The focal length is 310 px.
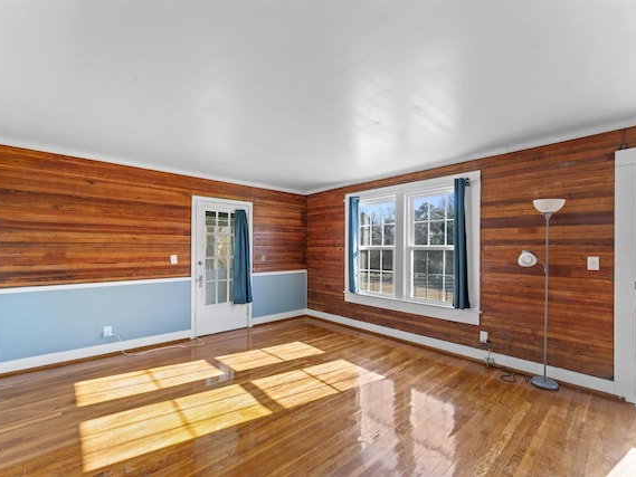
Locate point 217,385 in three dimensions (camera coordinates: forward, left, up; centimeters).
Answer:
(308, 99, -146)

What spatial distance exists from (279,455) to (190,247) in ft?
11.1

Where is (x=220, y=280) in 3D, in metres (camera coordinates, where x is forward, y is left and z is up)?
(5.04, 1.56, -0.69)

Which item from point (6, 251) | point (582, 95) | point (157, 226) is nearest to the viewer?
point (582, 95)

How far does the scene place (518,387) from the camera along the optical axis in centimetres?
299

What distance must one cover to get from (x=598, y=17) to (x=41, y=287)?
521cm

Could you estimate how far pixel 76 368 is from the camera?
11.7ft

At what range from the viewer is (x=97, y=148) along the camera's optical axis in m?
3.66

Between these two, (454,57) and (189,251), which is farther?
(189,251)

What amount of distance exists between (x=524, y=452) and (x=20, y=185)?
5269 mm

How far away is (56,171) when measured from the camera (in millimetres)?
3692

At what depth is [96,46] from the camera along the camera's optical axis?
69.5 inches

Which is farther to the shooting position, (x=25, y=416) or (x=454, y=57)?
(x=25, y=416)

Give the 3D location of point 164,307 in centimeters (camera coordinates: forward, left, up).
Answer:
(444, 216, -98)

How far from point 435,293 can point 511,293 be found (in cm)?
98

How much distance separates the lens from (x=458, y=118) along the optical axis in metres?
2.68

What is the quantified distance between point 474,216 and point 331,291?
281cm

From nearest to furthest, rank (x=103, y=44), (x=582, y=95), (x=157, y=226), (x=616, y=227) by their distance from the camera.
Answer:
(x=103, y=44) < (x=582, y=95) < (x=616, y=227) < (x=157, y=226)

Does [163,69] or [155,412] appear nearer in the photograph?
[163,69]

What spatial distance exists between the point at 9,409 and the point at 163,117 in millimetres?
2794

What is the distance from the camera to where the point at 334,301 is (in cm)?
554

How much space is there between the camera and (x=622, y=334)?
106 inches

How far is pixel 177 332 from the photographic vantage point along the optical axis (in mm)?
4525
